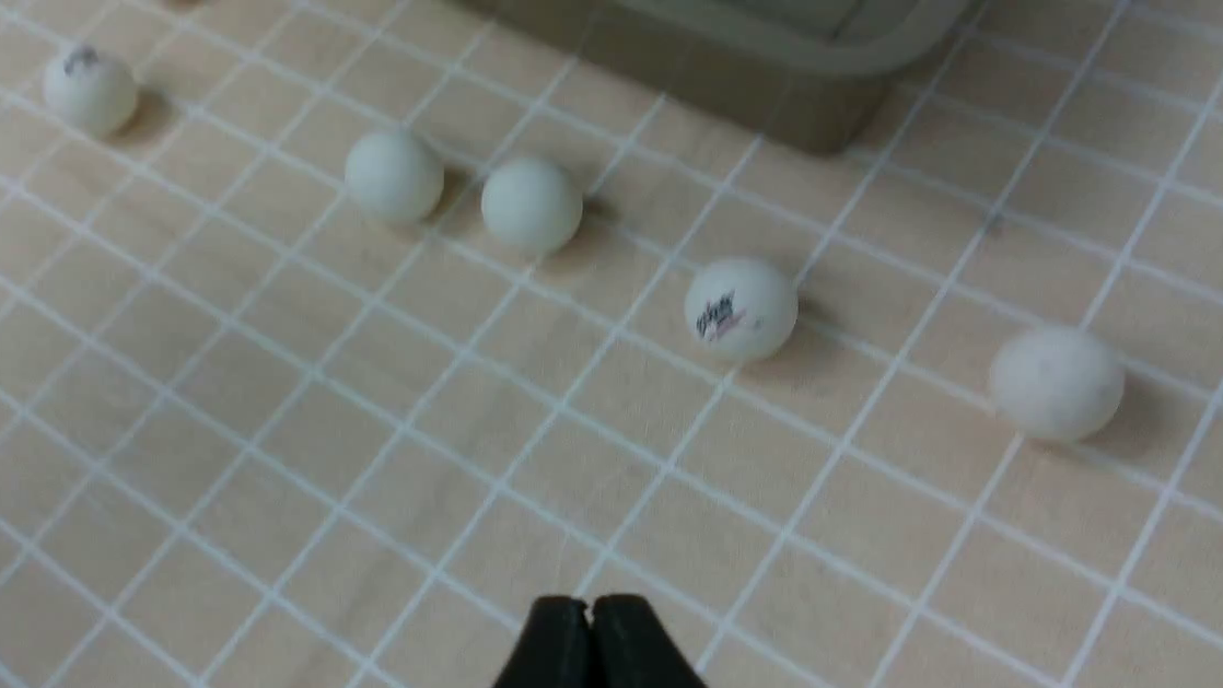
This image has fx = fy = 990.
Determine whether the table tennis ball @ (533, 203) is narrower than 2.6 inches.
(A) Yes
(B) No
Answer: A
